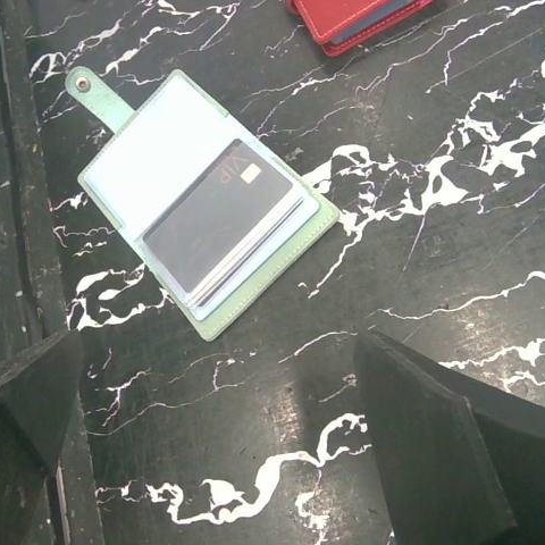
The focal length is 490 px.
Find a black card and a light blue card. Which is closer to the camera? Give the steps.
Black card: pixel (218, 216), depth ≈ 28.7 cm
Light blue card: pixel (144, 148), depth ≈ 32.3 cm
Compare the depths: 28.7 < 32.3
Closer to the camera: black card
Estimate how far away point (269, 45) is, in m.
0.319
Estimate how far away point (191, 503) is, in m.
0.265
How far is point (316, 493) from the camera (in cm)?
24.2
